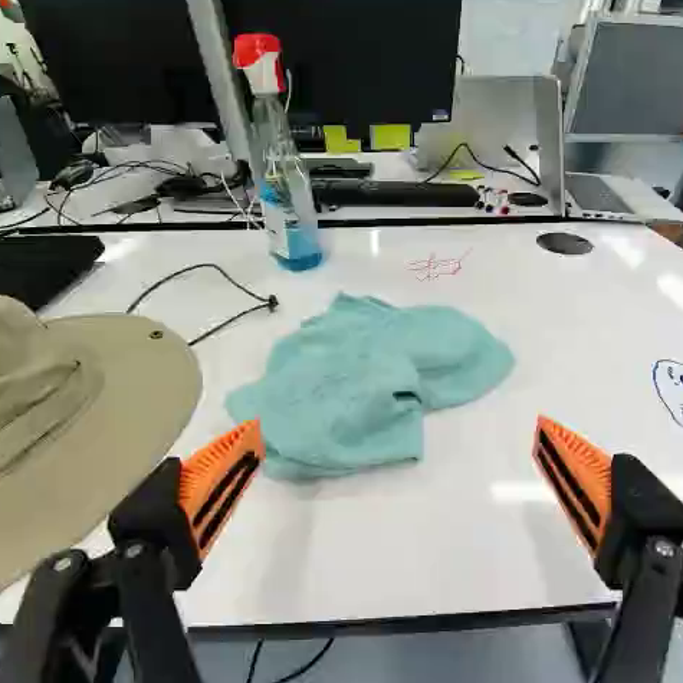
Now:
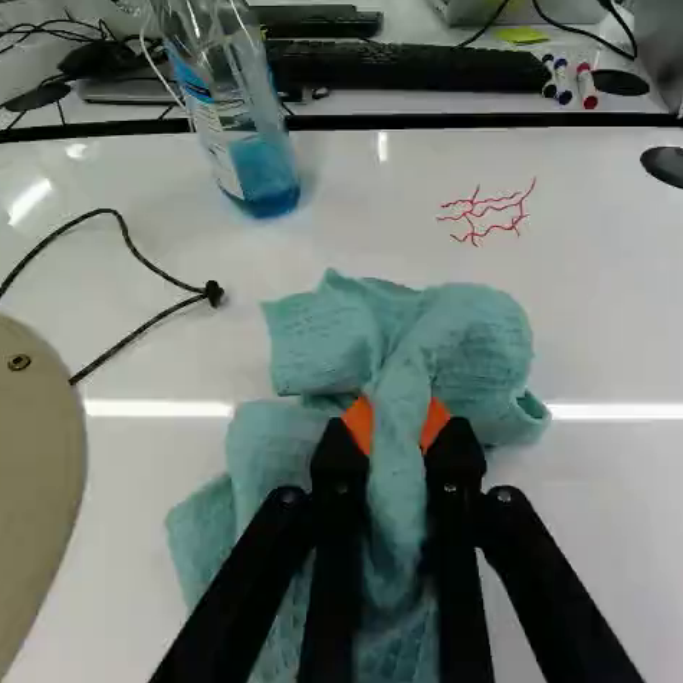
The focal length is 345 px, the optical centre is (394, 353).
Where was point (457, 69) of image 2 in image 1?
[421, 194]
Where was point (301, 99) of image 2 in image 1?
[321, 211]
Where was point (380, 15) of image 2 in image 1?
[372, 164]
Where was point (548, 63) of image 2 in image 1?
[479, 190]
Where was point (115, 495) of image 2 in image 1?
[222, 390]
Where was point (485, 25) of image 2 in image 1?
[439, 169]
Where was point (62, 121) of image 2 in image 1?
[159, 220]
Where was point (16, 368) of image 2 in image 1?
[154, 337]
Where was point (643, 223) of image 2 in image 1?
[533, 270]
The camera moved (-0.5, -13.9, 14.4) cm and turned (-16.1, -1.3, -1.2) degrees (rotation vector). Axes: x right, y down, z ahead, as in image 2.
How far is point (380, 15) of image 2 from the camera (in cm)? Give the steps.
In image 1: (372, 164)
Lens distortion: too large to triangulate
Estimated depth: about 61.1 cm
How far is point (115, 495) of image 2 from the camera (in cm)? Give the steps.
In image 1: (222, 390)
Lens distortion: small
Corrected for the turn = (222, 390) rotated by (16.1, 1.3, 1.2) degrees = (230, 289)
Disparity in y = 289 - 495 = -206 px
Pixels from centre = 289 - 353 = -64 px
Depth = (focal length * move down - pixels from centre * move ahead) / disparity = (345 * (-13.9) - (-64) * 14.4) / (-206) = (-4795.5 - (-921.6)) / (-206) = -3873.9 / (-206) = 18.8 cm
